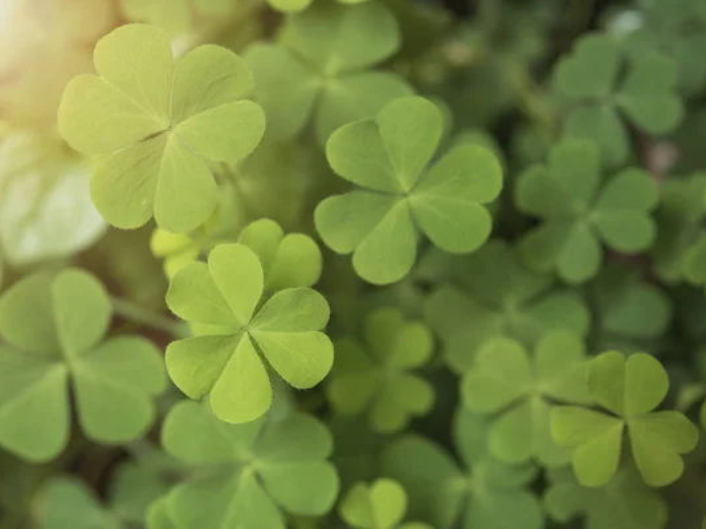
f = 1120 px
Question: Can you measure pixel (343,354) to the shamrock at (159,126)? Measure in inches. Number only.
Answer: 1.7

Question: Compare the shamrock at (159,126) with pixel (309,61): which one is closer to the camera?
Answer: shamrock at (159,126)

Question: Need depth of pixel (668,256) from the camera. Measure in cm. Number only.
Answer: 15.6

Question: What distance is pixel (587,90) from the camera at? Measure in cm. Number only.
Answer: 16.2

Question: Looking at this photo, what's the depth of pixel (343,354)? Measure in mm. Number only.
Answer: 150

